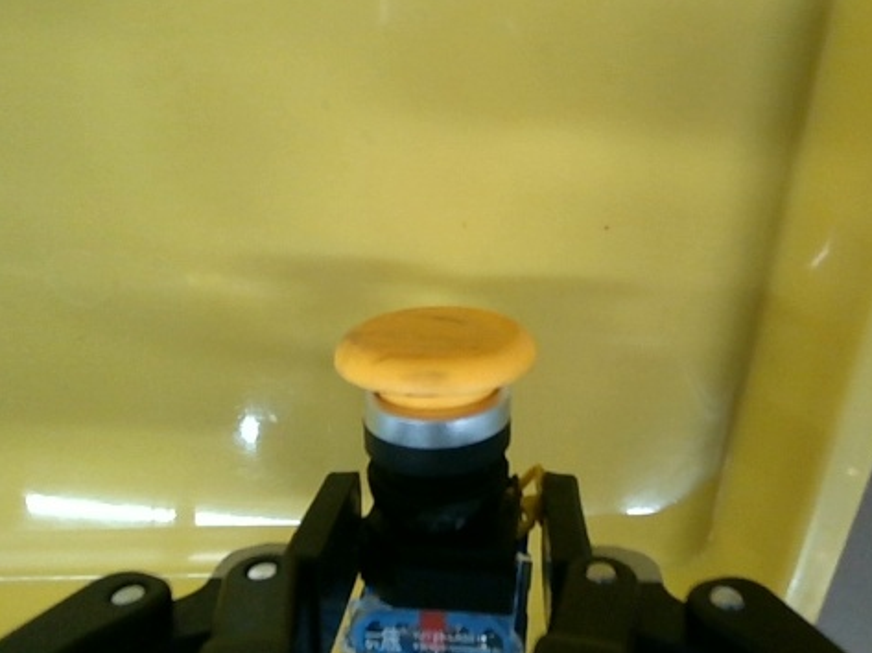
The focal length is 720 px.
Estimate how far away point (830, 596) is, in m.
0.239
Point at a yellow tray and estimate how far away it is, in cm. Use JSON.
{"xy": [642, 87], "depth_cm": 15.8}
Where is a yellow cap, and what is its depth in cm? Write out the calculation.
Pixel: (430, 360)
Endpoints: (343, 376), (531, 341)
Span in the image = √((531 − 343)² + (376 − 341)²) = 191 px
Real span ≈ 3.7 cm
Distance = focal length × real span ÷ span in the image = 720 × 3.7 ÷ 191 = 13.9 cm
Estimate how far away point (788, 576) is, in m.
0.198
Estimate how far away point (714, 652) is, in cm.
10.1
